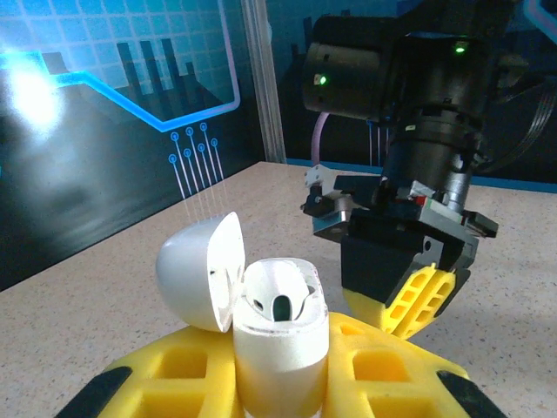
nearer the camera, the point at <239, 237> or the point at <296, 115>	The point at <239, 237>
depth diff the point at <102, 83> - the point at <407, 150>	321 millimetres
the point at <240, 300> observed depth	72 millimetres
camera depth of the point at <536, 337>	284 millimetres
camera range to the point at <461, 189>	209 millimetres
